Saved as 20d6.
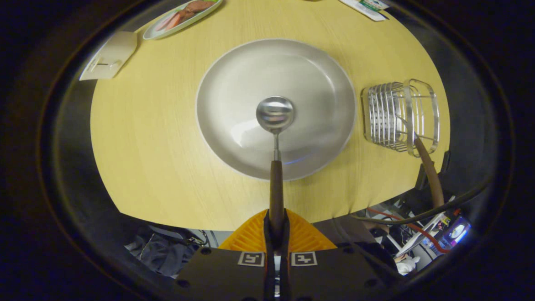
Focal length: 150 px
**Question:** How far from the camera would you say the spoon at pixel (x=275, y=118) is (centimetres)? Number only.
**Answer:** 18.6

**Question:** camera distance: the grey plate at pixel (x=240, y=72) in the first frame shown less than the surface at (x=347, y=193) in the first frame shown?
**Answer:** yes

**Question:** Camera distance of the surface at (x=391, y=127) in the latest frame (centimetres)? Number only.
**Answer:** 14.3

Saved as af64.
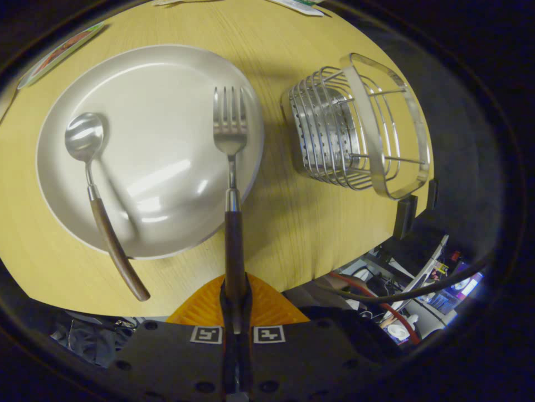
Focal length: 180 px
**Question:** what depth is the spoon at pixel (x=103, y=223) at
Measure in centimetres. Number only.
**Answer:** 9.4

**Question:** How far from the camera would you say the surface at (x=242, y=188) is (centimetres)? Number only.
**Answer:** 12.9

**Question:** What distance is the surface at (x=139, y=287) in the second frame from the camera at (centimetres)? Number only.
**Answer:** 10.1

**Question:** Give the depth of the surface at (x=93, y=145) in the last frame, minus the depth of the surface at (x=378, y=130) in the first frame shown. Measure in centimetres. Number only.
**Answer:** -7.0

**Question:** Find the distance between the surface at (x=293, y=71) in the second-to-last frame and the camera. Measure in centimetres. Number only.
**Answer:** 17.8

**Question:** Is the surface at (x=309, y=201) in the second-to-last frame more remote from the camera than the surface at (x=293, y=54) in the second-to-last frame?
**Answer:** yes

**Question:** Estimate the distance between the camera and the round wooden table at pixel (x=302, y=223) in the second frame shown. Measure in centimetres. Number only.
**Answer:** 19.2

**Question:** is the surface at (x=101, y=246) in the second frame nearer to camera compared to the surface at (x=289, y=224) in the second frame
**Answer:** yes

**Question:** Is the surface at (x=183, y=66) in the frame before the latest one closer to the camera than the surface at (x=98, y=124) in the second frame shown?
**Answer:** no

